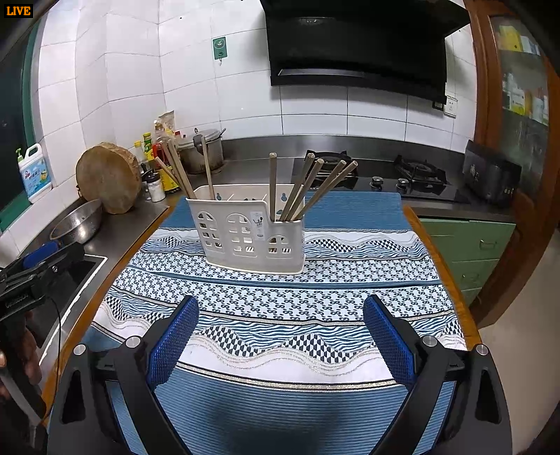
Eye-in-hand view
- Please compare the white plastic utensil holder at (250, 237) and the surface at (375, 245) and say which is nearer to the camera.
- the white plastic utensil holder at (250, 237)
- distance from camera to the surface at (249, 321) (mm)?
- 309 mm
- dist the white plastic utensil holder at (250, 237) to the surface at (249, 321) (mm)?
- 133 mm
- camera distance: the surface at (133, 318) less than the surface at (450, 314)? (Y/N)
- N
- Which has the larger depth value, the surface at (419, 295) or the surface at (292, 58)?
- the surface at (292, 58)
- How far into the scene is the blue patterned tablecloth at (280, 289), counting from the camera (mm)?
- 354 mm
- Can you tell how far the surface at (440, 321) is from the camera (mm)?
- 257 mm
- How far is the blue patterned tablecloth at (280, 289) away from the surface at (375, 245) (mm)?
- 224 mm
